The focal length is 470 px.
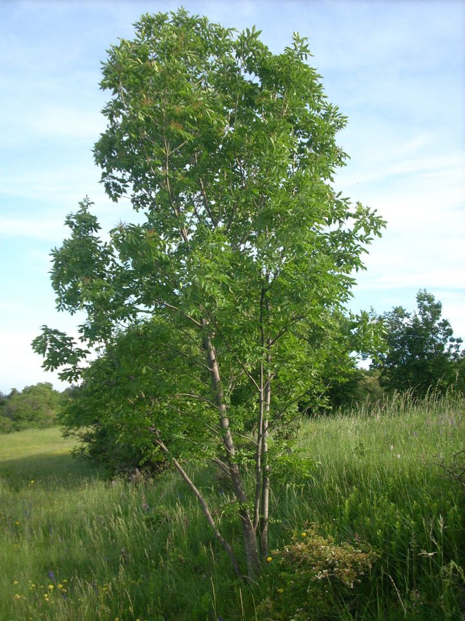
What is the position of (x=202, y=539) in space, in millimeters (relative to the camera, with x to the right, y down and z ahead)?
(-492, 3754, 7676)

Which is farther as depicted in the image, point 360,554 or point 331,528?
point 331,528

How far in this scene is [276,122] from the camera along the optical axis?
6.00 meters

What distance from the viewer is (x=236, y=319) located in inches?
214

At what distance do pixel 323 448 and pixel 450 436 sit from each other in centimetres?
243

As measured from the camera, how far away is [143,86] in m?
6.00

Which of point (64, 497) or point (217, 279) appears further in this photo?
point (64, 497)

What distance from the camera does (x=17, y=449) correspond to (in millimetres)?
28266

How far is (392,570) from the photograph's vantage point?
4.94m

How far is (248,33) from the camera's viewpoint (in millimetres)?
6305

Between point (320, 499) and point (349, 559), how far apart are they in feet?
7.36

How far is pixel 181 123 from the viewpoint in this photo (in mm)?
6117

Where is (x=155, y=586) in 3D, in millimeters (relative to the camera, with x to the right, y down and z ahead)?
(-1070, 3818, 6488)

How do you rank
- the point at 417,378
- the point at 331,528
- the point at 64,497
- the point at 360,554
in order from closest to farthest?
the point at 360,554, the point at 331,528, the point at 64,497, the point at 417,378

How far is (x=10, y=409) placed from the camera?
5019 cm

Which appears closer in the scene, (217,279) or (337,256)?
(217,279)

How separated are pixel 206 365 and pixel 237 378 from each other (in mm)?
546

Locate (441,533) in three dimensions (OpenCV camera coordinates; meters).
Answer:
(2.01, 2.15, 4.50)

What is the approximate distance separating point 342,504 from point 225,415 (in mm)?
2109

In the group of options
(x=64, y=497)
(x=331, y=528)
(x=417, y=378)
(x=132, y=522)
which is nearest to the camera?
(x=331, y=528)

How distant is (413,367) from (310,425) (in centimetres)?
1189

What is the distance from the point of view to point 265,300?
18.8 ft

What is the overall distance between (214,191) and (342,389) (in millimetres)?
16234
